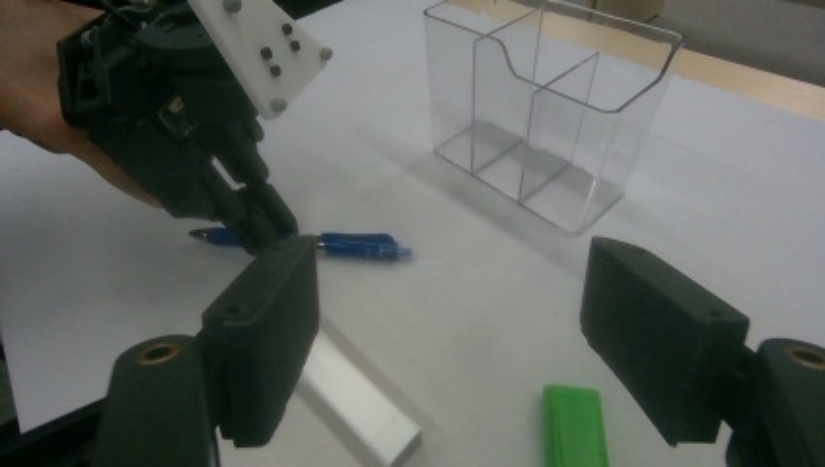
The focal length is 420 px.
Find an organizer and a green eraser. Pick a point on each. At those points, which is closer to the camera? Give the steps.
Organizer: pixel (559, 53), depth ~ 25.6 cm
Green eraser: pixel (574, 425), depth ~ 17.0 cm
Compare the depths: 17.0 < 25.6
Answer: green eraser
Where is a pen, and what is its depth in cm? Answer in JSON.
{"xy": [353, 246], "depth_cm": 25.5}
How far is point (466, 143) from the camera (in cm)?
28.1
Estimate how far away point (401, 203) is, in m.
0.285
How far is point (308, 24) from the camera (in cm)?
49.3
